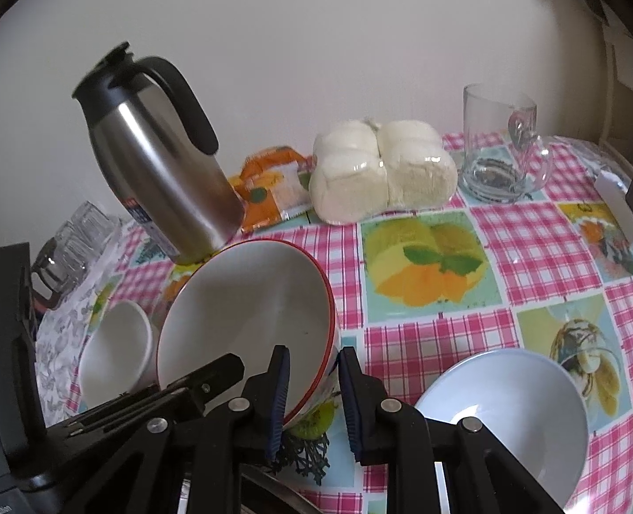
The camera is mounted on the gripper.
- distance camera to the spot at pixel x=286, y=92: 0.349 m
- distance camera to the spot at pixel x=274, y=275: 0.175 m
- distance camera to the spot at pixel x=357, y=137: 0.261 m
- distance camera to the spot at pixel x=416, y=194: 0.245 m
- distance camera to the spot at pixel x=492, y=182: 0.239 m
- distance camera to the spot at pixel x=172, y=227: 0.274 m
